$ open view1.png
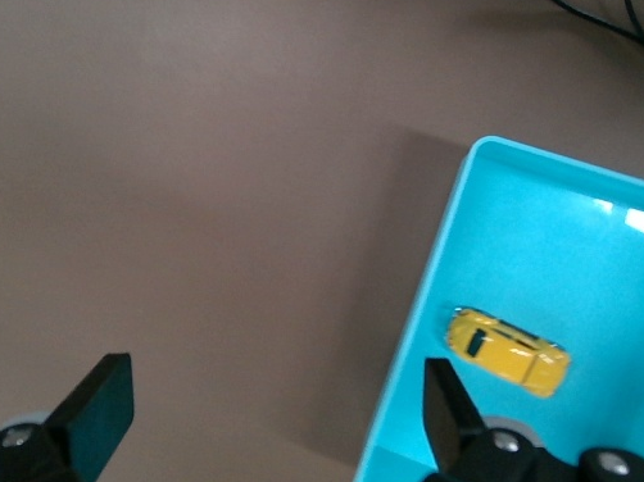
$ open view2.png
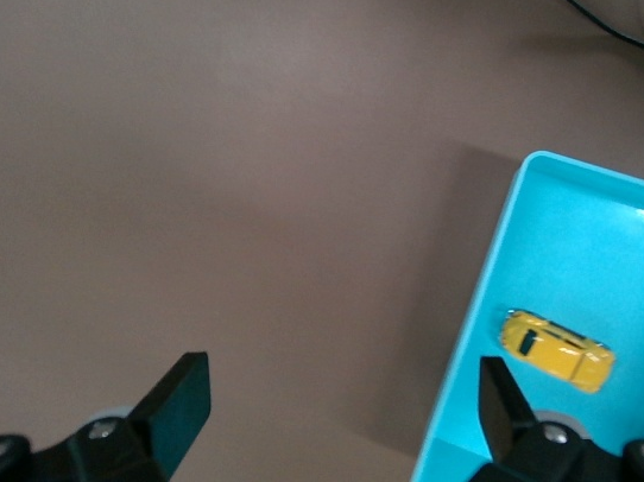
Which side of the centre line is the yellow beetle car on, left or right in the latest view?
right

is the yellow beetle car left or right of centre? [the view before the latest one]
right

